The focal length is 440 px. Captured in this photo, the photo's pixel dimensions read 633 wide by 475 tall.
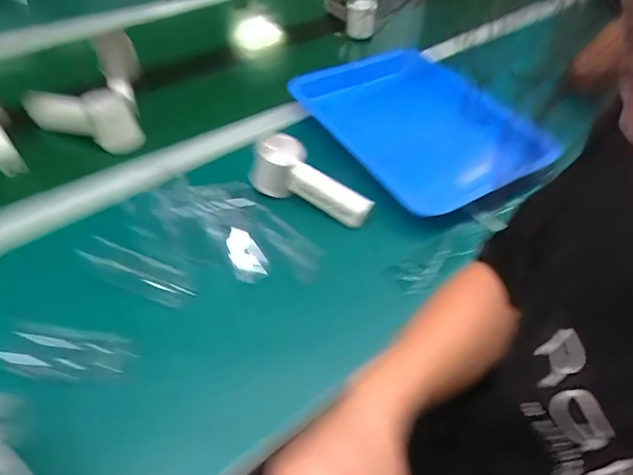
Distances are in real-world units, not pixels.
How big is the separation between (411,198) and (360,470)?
626 mm

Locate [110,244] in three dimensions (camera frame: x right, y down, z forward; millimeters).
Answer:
(-206, 7, 442)

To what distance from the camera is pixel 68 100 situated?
59.5 centimetres

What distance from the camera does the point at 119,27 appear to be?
2.827 feet

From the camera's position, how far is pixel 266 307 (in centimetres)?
46.9

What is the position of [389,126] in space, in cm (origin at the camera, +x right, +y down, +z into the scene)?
(12.6, -19.3, 76.5)

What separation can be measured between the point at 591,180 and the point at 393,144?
0.434 meters

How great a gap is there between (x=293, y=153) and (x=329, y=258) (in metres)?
0.134

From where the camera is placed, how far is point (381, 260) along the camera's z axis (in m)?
0.500

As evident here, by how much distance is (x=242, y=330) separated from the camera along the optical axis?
1.512 ft

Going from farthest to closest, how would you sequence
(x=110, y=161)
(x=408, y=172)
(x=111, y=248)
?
1. (x=408, y=172)
2. (x=110, y=161)
3. (x=111, y=248)

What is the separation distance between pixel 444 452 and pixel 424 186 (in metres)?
0.518

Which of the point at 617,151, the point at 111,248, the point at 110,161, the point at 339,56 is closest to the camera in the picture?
the point at 617,151

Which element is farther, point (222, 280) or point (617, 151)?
point (222, 280)

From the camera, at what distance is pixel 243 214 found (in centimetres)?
50.3

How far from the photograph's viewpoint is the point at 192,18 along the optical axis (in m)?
0.872

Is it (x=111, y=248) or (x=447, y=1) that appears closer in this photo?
(x=111, y=248)

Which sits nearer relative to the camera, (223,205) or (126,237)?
(126,237)

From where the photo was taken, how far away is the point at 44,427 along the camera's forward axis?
37.4 centimetres

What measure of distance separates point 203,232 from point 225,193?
0.055m

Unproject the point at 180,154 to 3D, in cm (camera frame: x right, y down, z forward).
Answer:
(-17.9, -11.0, 58.2)

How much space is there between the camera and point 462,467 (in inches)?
16.72

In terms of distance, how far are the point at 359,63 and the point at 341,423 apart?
0.593 meters
